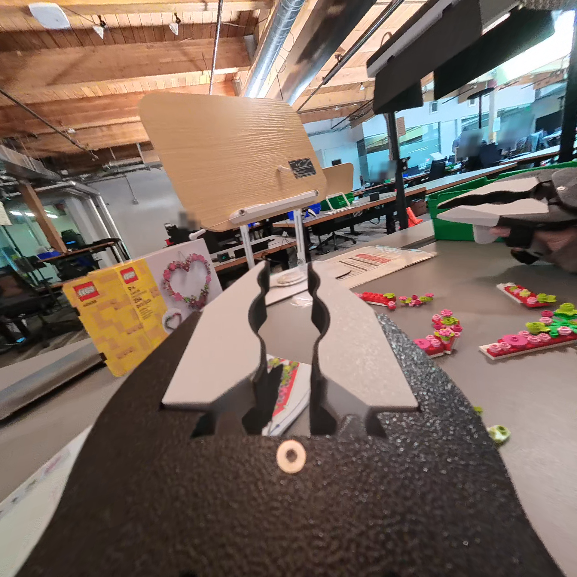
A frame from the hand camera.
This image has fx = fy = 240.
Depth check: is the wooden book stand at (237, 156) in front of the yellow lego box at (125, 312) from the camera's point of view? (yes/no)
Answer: No.
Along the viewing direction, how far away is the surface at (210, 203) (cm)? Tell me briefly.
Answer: From the lens, the surface at (210, 203) is about 40.0 cm away.
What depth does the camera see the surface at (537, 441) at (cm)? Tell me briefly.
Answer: The distance from the camera to the surface at (537, 441) is 14.5 cm.
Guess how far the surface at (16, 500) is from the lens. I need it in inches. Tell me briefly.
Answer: Looking through the camera, the surface at (16, 500) is about 7.3 in away.
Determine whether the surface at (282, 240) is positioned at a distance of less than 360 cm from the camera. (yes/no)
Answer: Yes.
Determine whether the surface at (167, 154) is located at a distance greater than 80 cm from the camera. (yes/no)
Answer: No.
